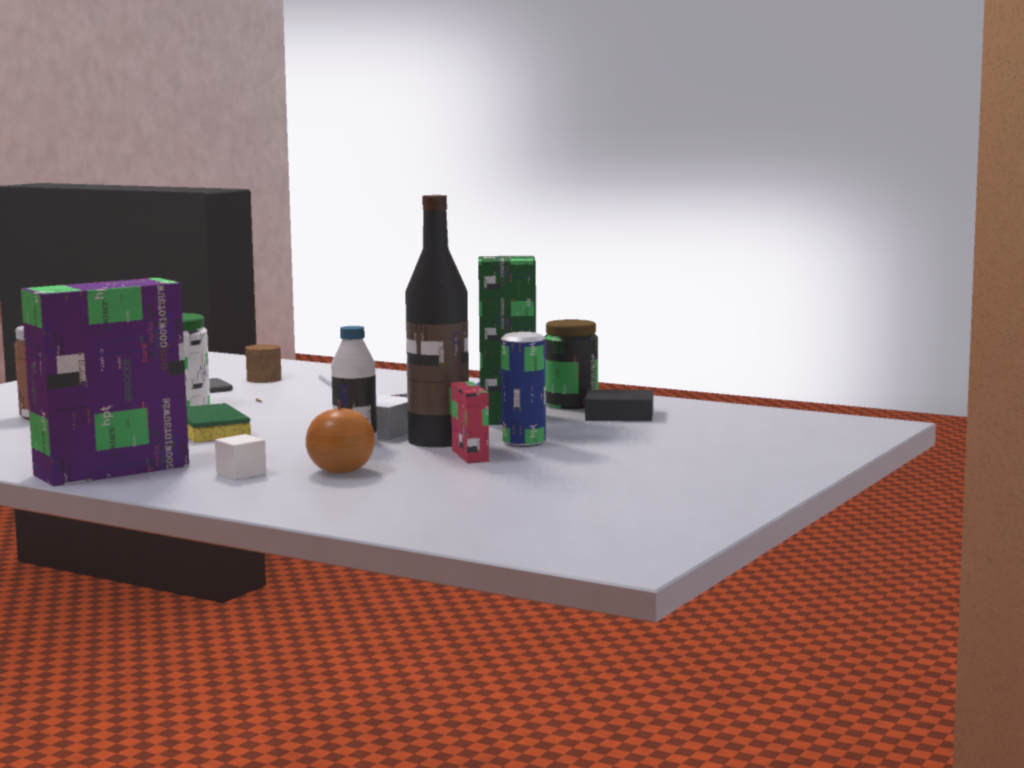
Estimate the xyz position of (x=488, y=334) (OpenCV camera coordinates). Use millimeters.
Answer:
(-30, -63, 2053)

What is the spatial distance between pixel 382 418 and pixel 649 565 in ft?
2.028

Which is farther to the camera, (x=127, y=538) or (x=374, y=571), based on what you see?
(x=127, y=538)

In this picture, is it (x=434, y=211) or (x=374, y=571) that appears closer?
(x=374, y=571)

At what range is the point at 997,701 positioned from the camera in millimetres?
2622

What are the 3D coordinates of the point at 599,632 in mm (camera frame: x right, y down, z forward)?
(208, 591, 3831)

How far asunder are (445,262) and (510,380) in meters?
0.161

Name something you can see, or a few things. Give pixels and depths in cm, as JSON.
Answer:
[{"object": "bottle", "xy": [434, 332], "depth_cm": 192.1}, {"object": "can", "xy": [523, 389], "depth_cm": 192.6}]

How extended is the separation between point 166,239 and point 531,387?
2.259 m

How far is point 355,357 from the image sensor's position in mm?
1935

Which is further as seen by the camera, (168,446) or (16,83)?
(16,83)

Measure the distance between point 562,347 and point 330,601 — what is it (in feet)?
6.865

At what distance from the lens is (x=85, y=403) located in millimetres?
1779

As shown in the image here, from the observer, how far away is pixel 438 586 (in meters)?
4.199

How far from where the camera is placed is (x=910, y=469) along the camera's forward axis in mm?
5428

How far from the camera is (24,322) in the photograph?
1788 mm

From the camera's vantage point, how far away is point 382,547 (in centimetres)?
153.2

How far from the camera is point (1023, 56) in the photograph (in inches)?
96.07
